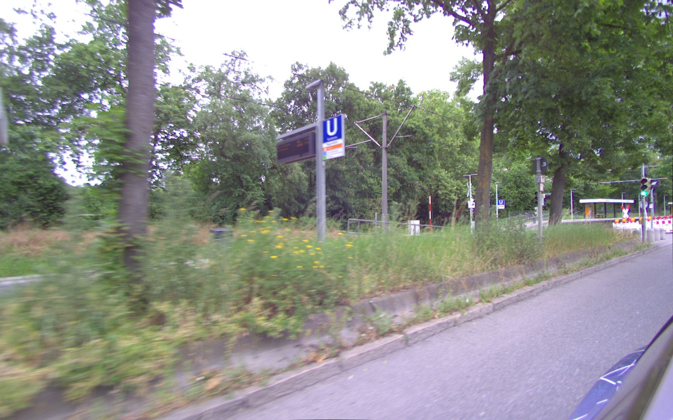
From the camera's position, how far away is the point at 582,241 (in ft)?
33.3

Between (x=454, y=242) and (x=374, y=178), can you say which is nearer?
(x=454, y=242)

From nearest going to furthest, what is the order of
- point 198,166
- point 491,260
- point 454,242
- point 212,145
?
point 454,242 → point 491,260 → point 212,145 → point 198,166

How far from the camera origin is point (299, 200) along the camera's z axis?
1143 inches

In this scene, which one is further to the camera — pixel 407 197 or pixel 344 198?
pixel 407 197

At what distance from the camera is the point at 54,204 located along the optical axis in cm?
1541

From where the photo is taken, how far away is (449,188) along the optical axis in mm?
43326

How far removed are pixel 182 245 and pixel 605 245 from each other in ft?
41.5

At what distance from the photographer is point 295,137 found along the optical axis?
28.9 feet

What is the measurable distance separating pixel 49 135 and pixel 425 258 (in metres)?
18.3

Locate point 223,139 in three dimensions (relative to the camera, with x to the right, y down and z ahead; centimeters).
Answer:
(-607, -358, 1940)

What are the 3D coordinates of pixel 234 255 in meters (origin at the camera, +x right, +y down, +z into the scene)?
(-4.70, 2.29, 16.75)

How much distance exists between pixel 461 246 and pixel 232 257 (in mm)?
12352

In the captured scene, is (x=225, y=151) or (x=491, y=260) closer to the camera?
(x=491, y=260)

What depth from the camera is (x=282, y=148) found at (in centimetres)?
933

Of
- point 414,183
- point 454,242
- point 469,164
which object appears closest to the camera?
point 454,242

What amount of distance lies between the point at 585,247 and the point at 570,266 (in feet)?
9.72

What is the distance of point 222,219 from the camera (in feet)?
70.6

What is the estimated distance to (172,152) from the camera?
74.8 ft

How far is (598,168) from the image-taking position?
14.0 metres

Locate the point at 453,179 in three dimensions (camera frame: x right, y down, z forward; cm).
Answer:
(1514, -323, 4325)

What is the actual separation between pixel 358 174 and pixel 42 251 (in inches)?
1092

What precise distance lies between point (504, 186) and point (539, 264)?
140 ft
